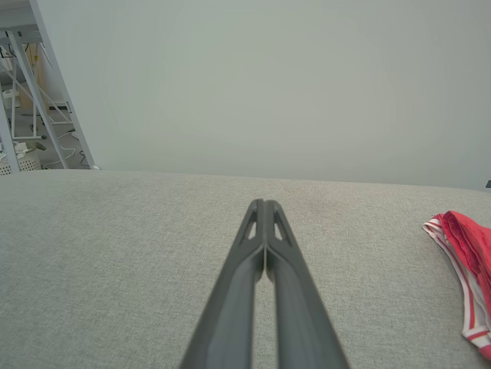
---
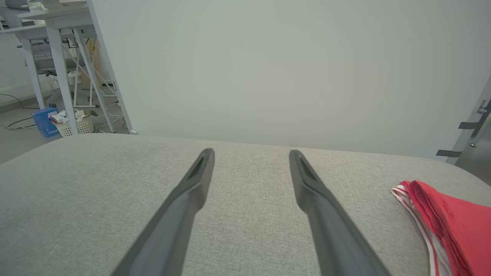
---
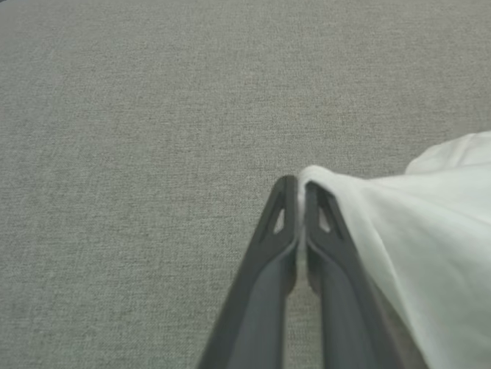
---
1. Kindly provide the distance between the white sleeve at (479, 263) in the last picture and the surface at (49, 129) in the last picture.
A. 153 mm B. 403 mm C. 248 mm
C
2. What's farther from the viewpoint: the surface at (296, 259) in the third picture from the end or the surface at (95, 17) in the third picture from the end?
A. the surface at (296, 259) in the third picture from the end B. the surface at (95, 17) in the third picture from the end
B
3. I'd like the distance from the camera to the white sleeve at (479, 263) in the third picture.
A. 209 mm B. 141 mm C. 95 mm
C
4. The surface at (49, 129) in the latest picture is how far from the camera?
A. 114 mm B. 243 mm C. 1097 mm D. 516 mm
B
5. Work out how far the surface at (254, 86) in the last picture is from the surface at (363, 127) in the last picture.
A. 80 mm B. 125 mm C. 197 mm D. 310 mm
A
